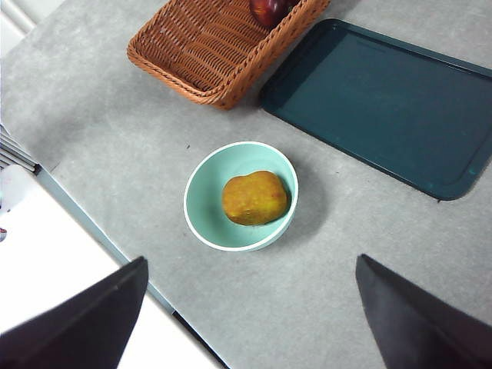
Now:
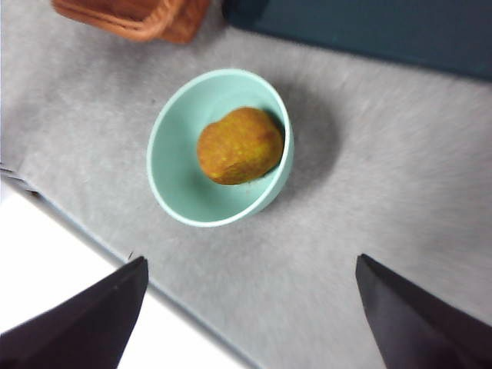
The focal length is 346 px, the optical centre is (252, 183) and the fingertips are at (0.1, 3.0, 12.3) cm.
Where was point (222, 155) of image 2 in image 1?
[242, 201]
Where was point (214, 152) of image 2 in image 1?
[237, 197]
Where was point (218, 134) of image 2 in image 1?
[243, 186]
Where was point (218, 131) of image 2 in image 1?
[243, 184]
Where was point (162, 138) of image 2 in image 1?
[198, 177]
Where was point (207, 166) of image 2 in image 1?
[228, 206]
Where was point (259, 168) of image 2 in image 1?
[266, 217]
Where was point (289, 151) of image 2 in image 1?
[294, 210]
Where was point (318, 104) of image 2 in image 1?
[316, 182]
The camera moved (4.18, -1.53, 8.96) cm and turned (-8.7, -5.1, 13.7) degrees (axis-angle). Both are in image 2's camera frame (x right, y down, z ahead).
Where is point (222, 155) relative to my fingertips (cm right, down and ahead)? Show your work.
Same point in image 1: (242, 201)
Lens distortion: small
Corrected for the turn = (242, 201) rotated by (8.7, 5.1, -13.7) degrees = (271, 147)
Disparity in x = 271 - 222 = 49 px
Pixels from centre = 271 - 252 = 19 px
Depth = (focal length · move right - pixels from centre · move ahead) / disparity = (346 · 4.18 - 19 · 8.96) / 49 = (1446.28 - 170.24) / 49 = 1276.04 / 49 = 26.0 cm
Right of the camera = (x - centre x) · depth / focal length = (222 - 252) · 26.0 / 346 = -2.3 cm
Down from the camera = (y - centre y) · depth / focal length = (155 - 183) · 26.0 / 346 = -2.1 cm
From the fingertips = (right, down, depth) - fingertips = (-2.3, -2.1, 26.0) - (0.1, 3.0, 12.3) = (-2.4, -5.1, 13.7) cm
If I closed now, would that point be between the fingertips? no
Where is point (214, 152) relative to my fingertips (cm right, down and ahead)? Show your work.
Same point in image 1: (237, 197)
Lens distortion: small
Corrected for the turn = (237, 197) rotated by (8.7, 5.1, -13.7) degrees = (265, 144)
Disparity in x = 265 - 214 = 51 px
Pixels from centre = 265 - 252 = 13 px
Depth = (focal length · move right - pixels from centre · move ahead) / disparity = (346 · 4.18 - 13 · 8.96) / 51 = (1446.28 - 116.48) / 51 = 1329.8 / 51 = 26.1 cm
Right of the camera = (x - centre x) · depth / focal length = (214 - 252) · 26.1 / 346 = -2.9 cm
Down from the camera = (y - centre y) · depth / focal length = (152 - 183) · 26.1 / 346 = -2.3 cm
From the fingertips = (right, down, depth) - fingertips = (-2.9, -2.3, 26.1) - (0.1, 3.0, 12.3) = (-3.0, -5.3, 13.8) cm
If I closed now, would that point be between the fingertips? no
